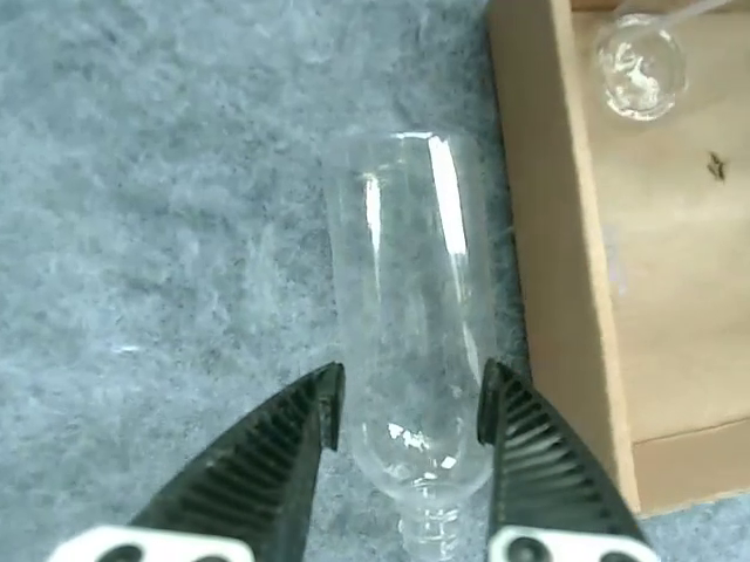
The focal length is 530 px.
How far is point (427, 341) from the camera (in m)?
0.163
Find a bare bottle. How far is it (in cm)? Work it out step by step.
Location: (410, 259)
Opposite edges: (342, 352), (496, 342)
Apparent size = sqrt((496 - 342)^2 + (352 - 342)^2) = 154 px
Physical size: about 5.0 cm
Depth = focal length * physical size / apparent size = 530 * 5.0 / 154 = 17.2 cm
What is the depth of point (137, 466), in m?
0.146
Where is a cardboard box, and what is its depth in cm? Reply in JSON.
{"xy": [563, 234], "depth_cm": 14.1}
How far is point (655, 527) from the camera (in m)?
0.184
